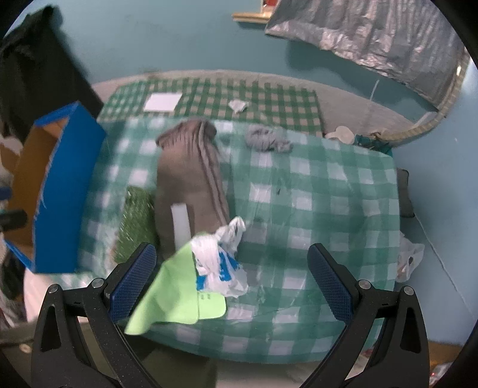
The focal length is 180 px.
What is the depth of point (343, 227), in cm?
24.8
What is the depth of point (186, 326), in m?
0.21
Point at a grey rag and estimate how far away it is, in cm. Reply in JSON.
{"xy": [267, 139], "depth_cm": 26.6}
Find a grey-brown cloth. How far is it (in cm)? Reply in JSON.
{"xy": [191, 170], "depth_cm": 22.4}
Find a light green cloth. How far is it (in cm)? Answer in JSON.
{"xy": [179, 292], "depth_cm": 22.4}
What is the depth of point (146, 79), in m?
0.81
